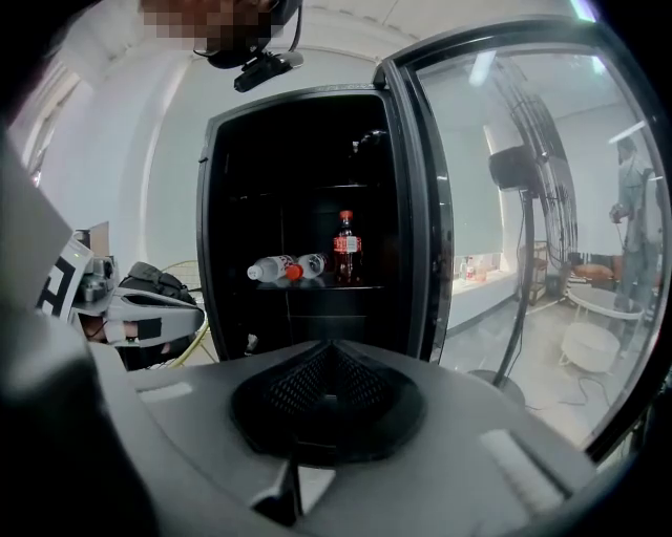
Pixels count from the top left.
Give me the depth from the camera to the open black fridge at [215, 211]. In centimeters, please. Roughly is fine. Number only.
26
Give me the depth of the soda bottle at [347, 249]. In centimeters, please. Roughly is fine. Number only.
34
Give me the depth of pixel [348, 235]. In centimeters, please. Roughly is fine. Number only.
35
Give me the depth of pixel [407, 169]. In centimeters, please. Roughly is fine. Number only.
16
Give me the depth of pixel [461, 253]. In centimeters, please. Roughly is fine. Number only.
119
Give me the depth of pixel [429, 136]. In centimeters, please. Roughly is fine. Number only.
14
